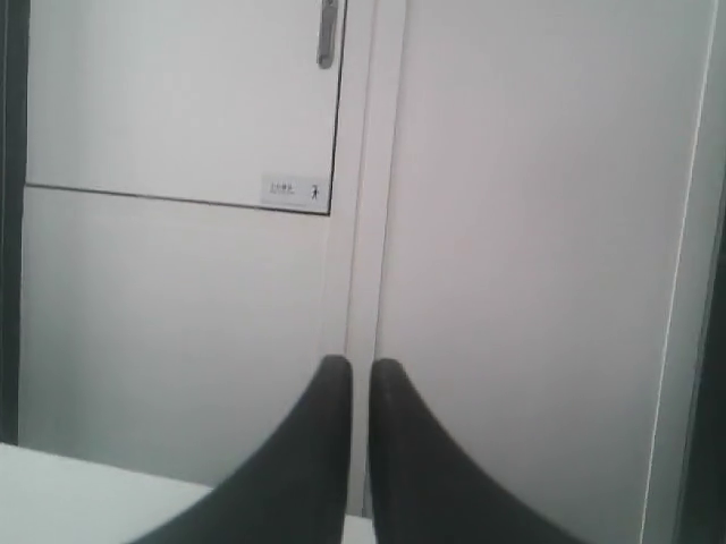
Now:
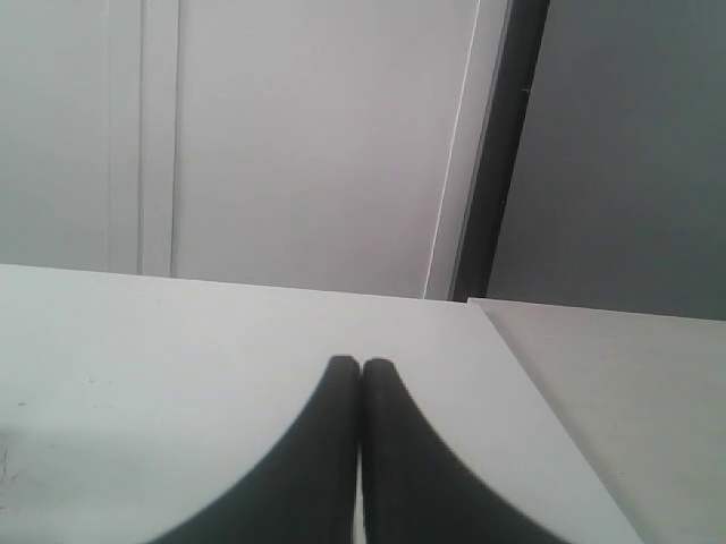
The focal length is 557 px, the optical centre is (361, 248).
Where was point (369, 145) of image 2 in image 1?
[574, 356]
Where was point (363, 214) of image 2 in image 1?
[571, 427]
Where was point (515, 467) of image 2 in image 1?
out of view
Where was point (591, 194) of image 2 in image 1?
out of view
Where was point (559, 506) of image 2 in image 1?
out of view
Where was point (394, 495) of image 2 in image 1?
on the gripper
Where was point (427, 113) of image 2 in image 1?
[639, 324]
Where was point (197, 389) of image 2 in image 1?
out of view
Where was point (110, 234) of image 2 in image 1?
hidden
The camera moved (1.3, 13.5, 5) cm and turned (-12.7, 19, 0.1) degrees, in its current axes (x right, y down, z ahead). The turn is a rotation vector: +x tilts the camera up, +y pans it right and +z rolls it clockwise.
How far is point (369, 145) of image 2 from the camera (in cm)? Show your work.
In image 1: (574, 356)
Lens distortion: small
With the camera's turn undone = (574, 356) rotated by (12.7, -19, -0.1) degrees = (377, 227)
Disparity in y = 227 - 145 = 82 px
Pixels from centre = 227 - 248 = -21 px
Depth = (focal length * move down - pixels from centre * move ahead) / disparity = (557 * 13.5 - (-21) * 5) / 82 = (7519.5 - (-105)) / 82 = 7624.5 / 82 = 93.0 cm
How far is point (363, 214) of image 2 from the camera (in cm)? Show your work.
In image 1: (571, 427)
Lens distortion: small
With the camera's turn undone = (571, 427) rotated by (12.7, -19, -0.1) degrees = (372, 290)
Disparity in y = 290 - 214 = 76 px
Pixels from centre = 290 - 248 = 42 px
Depth = (focal length * move down - pixels from centre * move ahead) / disparity = (557 * 13.5 - 42 * 5) / 76 = (7519.5 - 210) / 76 = 7309.5 / 76 = 96.2 cm
